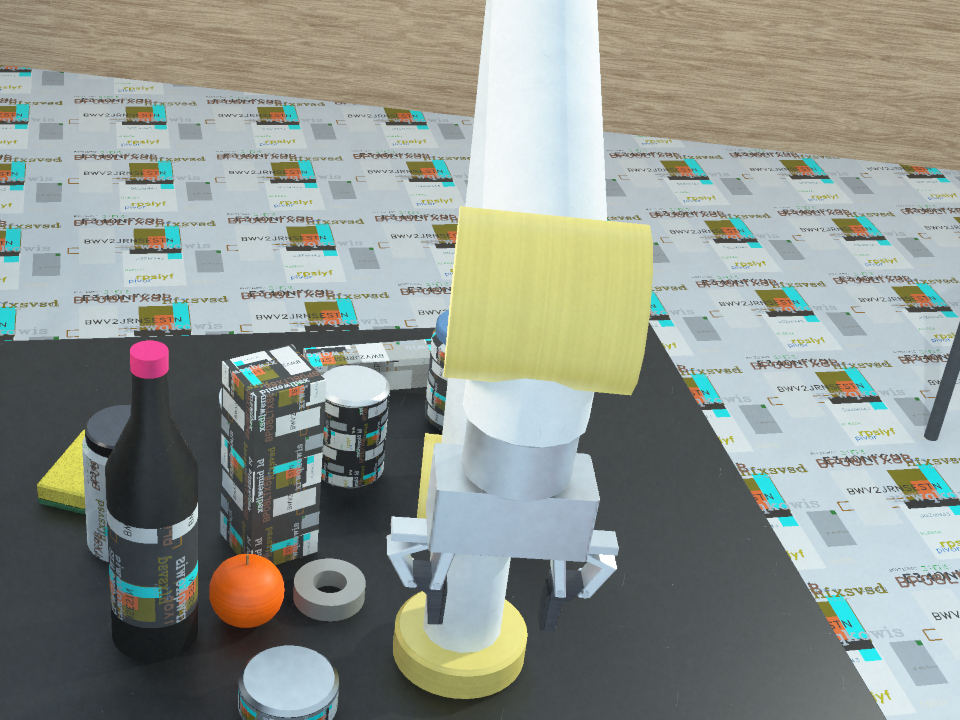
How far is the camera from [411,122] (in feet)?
13.362

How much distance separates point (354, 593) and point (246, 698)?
0.576 feet

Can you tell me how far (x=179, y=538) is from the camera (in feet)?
4.139

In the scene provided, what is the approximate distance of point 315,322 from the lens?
3.146 meters

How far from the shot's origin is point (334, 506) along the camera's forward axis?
5.028 feet

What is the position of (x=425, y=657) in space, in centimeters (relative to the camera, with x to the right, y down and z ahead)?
(-4.8, 26.0, 131.1)

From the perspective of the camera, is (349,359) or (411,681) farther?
(349,359)

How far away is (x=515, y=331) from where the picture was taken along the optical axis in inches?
29.54

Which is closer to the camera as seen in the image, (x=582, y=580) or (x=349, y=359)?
(x=582, y=580)

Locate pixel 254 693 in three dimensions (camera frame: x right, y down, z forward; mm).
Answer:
(-189, 279, 1254)

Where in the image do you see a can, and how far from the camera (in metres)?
(354, 426), 1.514 metres

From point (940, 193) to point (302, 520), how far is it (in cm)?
300.5

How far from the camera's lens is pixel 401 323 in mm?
3177

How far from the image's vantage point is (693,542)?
1.541 metres

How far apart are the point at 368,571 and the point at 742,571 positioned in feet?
1.235

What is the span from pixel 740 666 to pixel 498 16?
705 mm

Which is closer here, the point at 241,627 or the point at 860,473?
the point at 241,627

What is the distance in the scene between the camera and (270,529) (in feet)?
4.651
